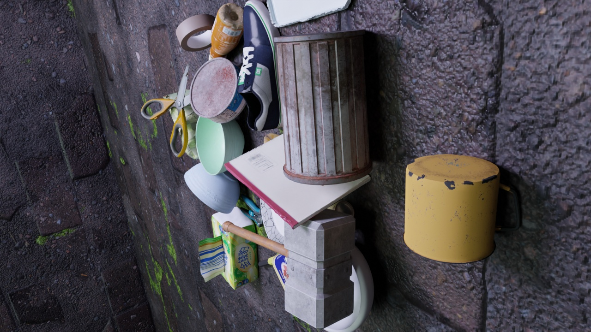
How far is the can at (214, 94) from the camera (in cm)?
88.9
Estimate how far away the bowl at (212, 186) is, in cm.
105.0
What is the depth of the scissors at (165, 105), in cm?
100.6
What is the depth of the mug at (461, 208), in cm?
47.3
